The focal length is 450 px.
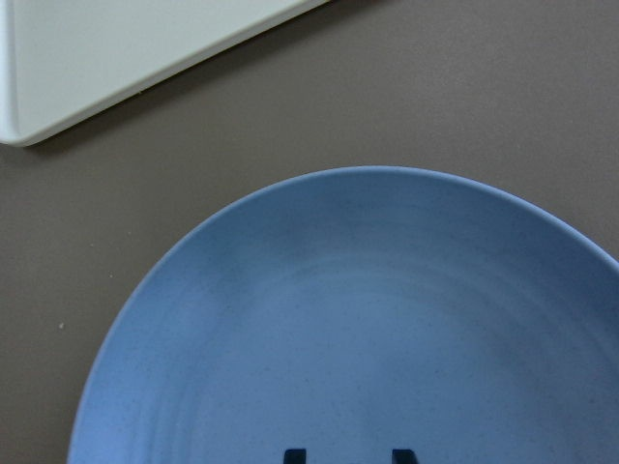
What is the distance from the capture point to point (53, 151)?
0.887 feet

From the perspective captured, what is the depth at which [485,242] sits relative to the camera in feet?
0.555

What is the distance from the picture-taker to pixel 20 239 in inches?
10.16

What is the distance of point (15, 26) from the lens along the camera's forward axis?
31.5 centimetres

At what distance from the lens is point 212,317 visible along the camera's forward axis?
0.643 ft

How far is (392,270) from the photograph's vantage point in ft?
0.606

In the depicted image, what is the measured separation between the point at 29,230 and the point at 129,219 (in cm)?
6.8

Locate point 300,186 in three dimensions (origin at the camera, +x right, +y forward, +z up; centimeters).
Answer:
(-0.4, 18.4, 1.8)

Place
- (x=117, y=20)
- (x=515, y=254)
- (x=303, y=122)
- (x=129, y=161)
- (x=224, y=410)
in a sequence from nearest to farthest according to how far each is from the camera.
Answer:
(x=515, y=254) → (x=224, y=410) → (x=303, y=122) → (x=129, y=161) → (x=117, y=20)

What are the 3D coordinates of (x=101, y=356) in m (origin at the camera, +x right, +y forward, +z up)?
(-0.086, 0.183, -0.051)

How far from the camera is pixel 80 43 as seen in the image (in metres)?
0.289

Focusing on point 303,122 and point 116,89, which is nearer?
point 303,122

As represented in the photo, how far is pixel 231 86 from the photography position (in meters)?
0.245

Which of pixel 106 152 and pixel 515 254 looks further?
pixel 106 152

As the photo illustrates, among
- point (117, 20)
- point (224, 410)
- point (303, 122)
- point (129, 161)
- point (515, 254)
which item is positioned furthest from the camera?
point (117, 20)

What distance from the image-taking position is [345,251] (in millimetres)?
191

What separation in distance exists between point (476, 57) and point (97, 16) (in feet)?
0.789

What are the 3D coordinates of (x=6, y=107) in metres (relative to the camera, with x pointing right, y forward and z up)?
(-0.194, 0.283, 0.078)

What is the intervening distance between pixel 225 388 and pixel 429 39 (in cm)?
18.8

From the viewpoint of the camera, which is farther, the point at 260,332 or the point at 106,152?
the point at 106,152

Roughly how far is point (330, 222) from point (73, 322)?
146mm

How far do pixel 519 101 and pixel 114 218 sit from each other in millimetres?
209

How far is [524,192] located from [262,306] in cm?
12.0
